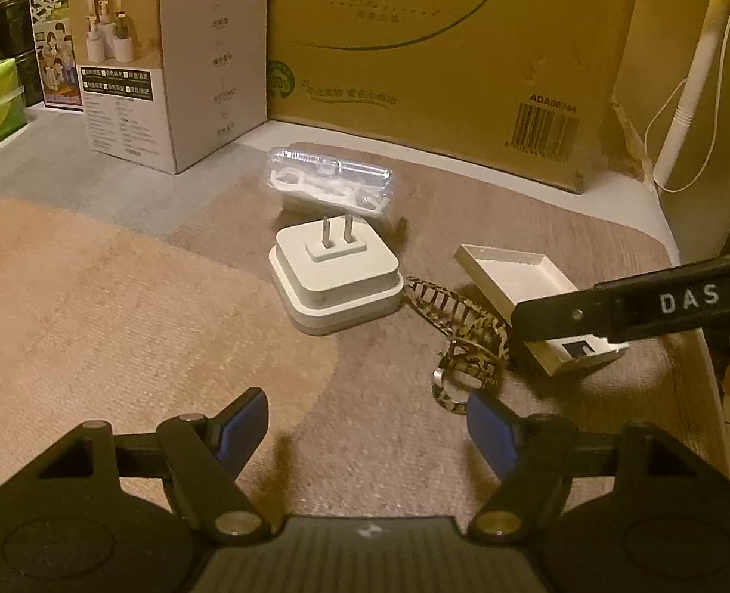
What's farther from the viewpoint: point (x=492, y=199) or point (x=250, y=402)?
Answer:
point (x=492, y=199)
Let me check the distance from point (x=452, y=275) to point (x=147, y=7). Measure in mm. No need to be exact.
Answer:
283
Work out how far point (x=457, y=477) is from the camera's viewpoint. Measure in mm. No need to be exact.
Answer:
176
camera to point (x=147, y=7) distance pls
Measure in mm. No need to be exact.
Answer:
235
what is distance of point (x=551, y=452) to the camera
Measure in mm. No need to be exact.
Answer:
83
